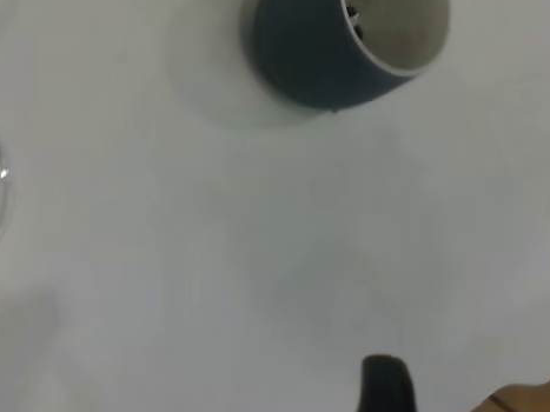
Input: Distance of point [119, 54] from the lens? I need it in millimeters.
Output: It's roughly 404 mm from the lens.
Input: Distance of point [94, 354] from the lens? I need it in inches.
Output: Estimated at 15.2 in.
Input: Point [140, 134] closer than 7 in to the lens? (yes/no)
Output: no
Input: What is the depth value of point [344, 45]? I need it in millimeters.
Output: Its depth is about 375 mm.
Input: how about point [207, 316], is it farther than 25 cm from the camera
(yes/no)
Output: yes
